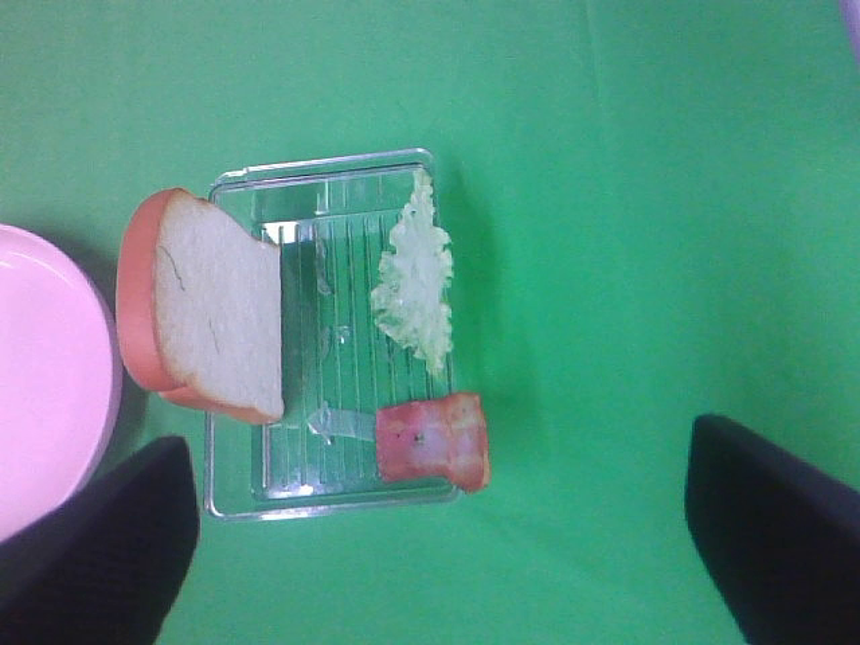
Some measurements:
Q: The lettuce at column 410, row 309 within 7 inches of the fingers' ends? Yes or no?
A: no
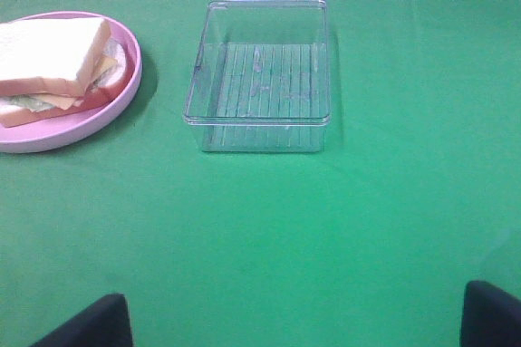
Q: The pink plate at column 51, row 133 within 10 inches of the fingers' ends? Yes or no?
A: no
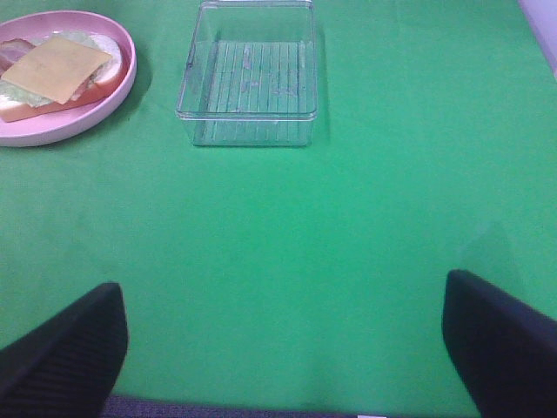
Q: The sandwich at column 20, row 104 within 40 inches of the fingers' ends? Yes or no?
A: yes
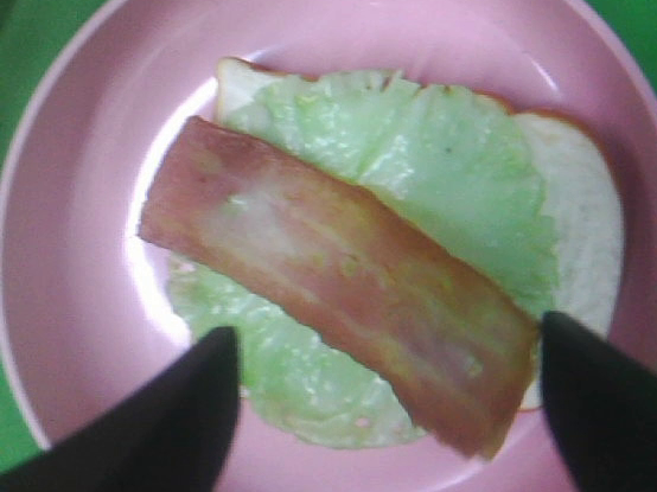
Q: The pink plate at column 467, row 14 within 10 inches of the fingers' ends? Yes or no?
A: yes
